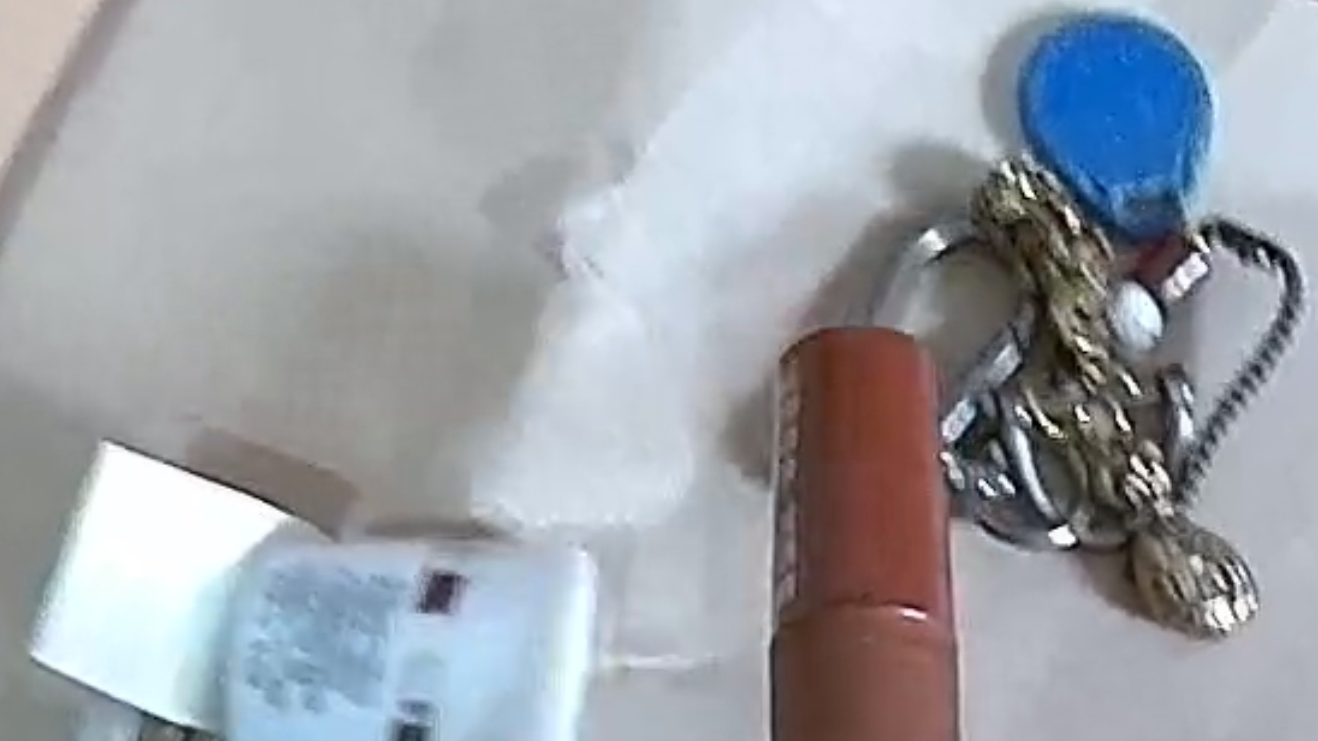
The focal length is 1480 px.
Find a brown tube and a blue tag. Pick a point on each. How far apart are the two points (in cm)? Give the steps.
Brown tube: pixel (864, 653), depth ~ 12.6 cm
Blue tag: pixel (1112, 111), depth ~ 19.7 cm
Difference in the image plane ~ 8.0 cm
Depth difference = 19.7 - 12.6 = 7.1 cm
Total distance = sqrt(difference in the image plane**2 + depth difference**2) = sqrt(8.0**2 + 7.1**2) = 10.7 cm
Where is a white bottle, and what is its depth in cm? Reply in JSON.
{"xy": [414, 701], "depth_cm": 15.5}
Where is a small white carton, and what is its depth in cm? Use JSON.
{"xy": [150, 568], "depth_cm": 16.7}
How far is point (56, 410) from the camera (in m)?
0.194
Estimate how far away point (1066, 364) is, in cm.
19.0
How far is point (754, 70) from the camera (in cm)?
20.0
